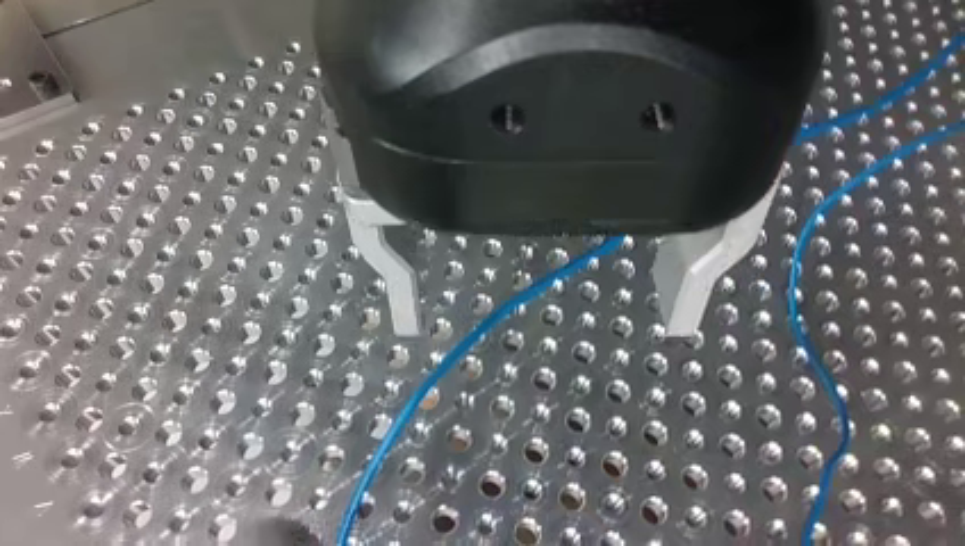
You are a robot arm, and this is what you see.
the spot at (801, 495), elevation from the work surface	0 centimetres.
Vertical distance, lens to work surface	24 centimetres.
